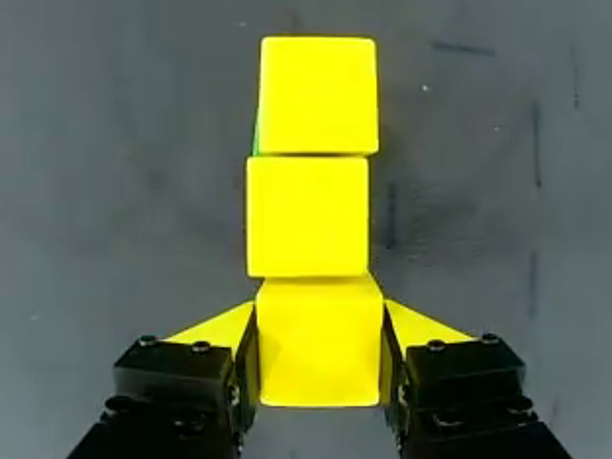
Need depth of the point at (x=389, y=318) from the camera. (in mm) 96 millimetres
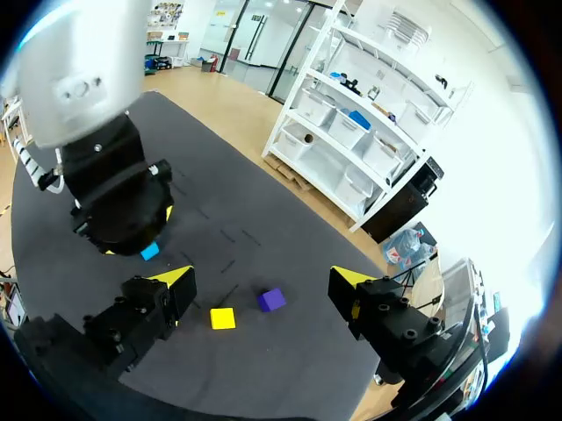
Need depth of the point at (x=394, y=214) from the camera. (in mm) 1352 millimetres
